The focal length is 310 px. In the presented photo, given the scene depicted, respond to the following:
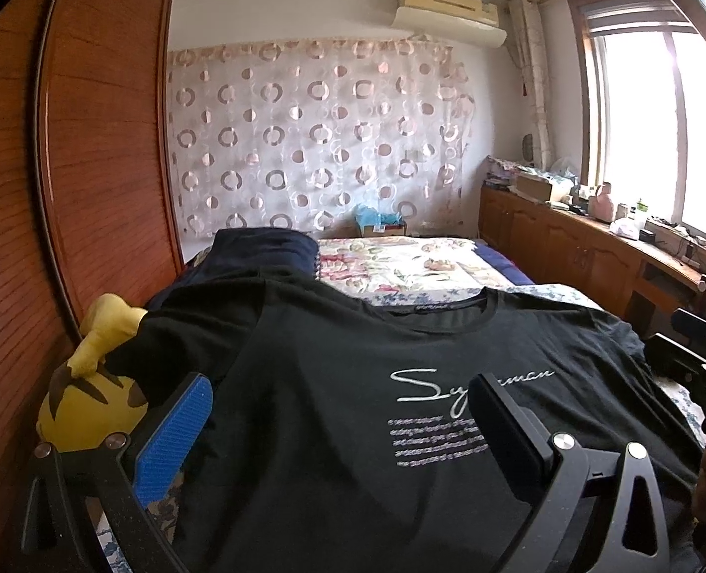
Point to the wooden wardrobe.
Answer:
(48, 205)

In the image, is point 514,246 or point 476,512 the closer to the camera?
point 476,512

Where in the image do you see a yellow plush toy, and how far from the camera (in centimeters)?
[93,390], 33.8 centimeters

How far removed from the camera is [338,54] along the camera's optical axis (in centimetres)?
164.0

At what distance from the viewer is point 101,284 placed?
64.1 centimetres

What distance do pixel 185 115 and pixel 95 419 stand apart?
2049mm

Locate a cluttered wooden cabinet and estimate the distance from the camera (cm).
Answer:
[595,245], 118.5 cm

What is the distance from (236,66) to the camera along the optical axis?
1562mm

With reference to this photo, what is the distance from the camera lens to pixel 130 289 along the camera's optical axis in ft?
2.631

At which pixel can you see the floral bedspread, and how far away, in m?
(421, 260), 1.328 m

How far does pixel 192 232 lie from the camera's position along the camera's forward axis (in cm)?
198.3

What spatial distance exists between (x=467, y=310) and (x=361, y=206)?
1815 mm

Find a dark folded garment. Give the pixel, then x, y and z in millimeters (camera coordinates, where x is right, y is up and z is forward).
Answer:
[257, 250], at (-124, 47, 388)

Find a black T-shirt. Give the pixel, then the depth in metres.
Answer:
(347, 395), 0.247 metres

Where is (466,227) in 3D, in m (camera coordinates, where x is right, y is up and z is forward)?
(0.893, 0.464, 2.275)

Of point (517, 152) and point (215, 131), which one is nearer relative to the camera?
point (215, 131)

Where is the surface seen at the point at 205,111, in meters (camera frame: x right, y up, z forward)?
(-0.977, 1.189, 1.651)

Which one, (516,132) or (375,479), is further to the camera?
(516,132)

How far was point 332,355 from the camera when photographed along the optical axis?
27.4 cm

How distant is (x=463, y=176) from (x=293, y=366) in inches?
89.15

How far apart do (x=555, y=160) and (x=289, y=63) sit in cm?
197.2

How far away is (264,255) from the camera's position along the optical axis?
1.236ft

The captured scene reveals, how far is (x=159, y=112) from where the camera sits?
0.892m
